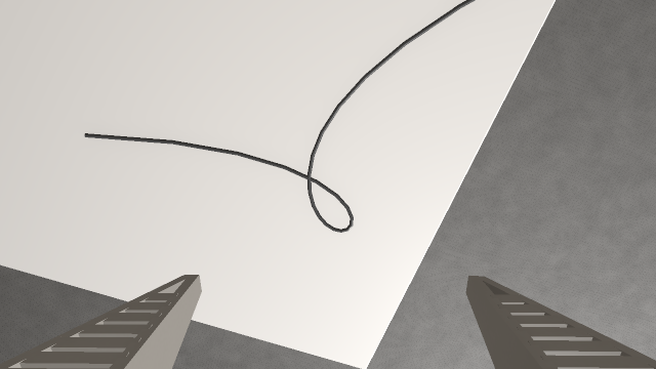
<question>Find the distance between the spot at pixel 167,254 and the camera. Give it in centimetres.</question>
<answer>Roughly 43.2 cm.</answer>
<question>I want to know how far the spot at pixel 627,192 is from the camera. Give it in centimetres.</question>
<answer>Maybe 109.8 cm.</answer>
<question>How far is it from the spot at pixel 167,254 over to the spot at pixel 144,231 (centimetres)?</question>
<answer>Best guess: 3.7 cm.</answer>
<question>am i right that the spot at pixel 603,82 is further from camera than the spot at pixel 144,231</question>
<answer>Yep</answer>
<question>how much further is the spot at pixel 263,344 than the spot at pixel 314,309 from the cam
Give it in centimetres.</question>
<answer>The gap is 84.1 cm.</answer>
<question>Under 64 cm from the camera, the spot at pixel 540,154?</question>
<answer>Nope</answer>
<question>Say how far the spot at pixel 540,154 is from the spot at pixel 263,344. Give it in centimetres.</question>
<answer>It comes to 104.8 cm.</answer>
